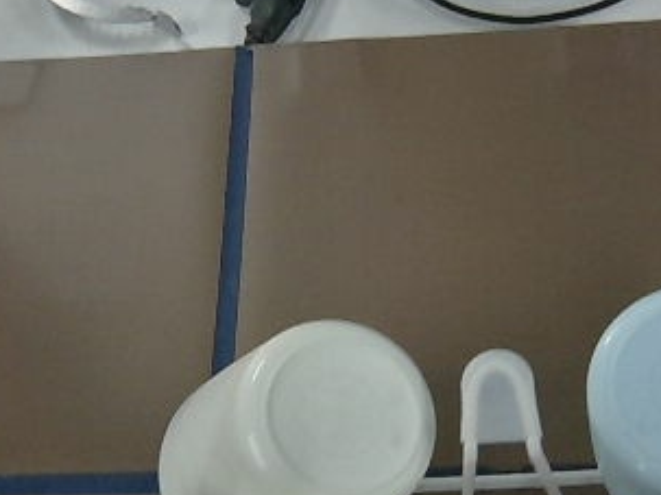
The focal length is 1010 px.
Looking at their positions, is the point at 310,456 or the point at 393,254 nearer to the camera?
the point at 310,456

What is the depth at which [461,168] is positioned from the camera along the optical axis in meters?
0.486

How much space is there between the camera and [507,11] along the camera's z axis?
620mm

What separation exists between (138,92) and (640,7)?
0.301m

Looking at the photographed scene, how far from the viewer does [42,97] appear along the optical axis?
55.0cm

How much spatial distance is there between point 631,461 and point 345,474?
0.075 m

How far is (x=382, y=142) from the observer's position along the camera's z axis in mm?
501

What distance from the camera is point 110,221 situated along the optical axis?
1.661 ft

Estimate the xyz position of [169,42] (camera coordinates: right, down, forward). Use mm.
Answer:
(-102, -130, 654)

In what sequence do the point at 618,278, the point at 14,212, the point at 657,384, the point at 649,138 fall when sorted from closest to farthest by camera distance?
the point at 657,384 → the point at 618,278 → the point at 649,138 → the point at 14,212

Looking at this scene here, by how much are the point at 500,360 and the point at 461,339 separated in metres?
0.172

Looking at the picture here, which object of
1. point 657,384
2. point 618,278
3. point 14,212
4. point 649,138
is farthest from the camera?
point 14,212

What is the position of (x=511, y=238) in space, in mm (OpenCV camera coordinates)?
(83, -4, 464)

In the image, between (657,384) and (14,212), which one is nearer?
(657,384)

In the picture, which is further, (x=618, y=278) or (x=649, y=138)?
(x=649, y=138)

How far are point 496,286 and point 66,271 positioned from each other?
0.206 meters

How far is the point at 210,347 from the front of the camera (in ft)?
1.521

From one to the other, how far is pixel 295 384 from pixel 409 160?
235mm

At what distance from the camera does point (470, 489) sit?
40.5 cm

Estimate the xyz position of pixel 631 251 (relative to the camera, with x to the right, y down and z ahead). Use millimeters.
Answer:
(135, 2, 450)

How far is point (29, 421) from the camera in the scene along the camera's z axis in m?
0.462

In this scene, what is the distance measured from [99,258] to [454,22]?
0.880ft

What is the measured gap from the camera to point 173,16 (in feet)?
2.181
